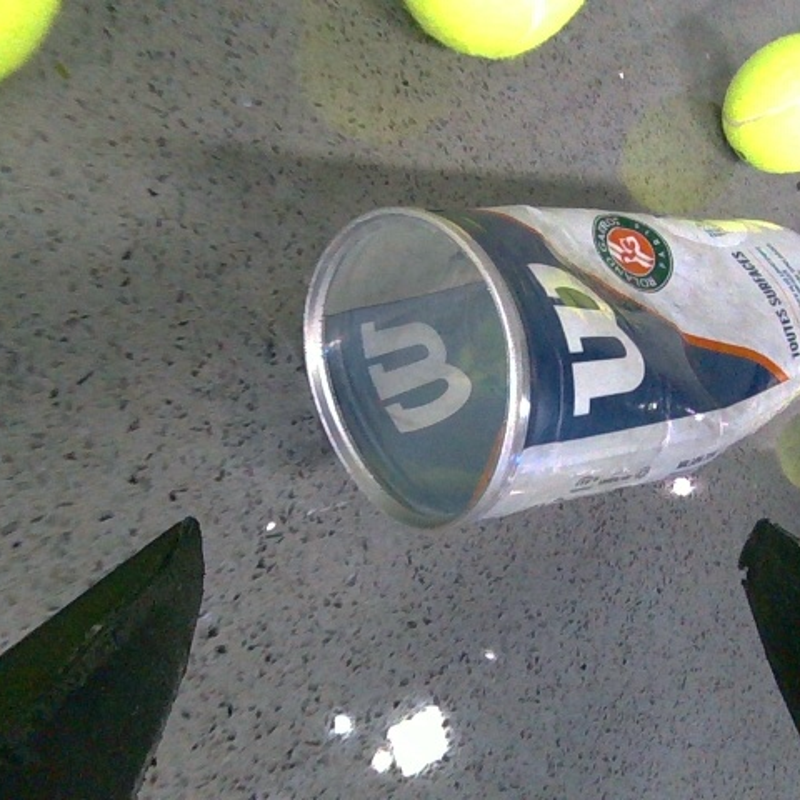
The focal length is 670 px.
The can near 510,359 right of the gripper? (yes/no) yes
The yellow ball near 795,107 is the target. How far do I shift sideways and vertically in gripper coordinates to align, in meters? right by 0.185 m and up by 0.036 m
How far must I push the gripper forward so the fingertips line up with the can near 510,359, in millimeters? about 40 mm
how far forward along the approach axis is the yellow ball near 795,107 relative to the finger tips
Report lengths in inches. about 11.1 in
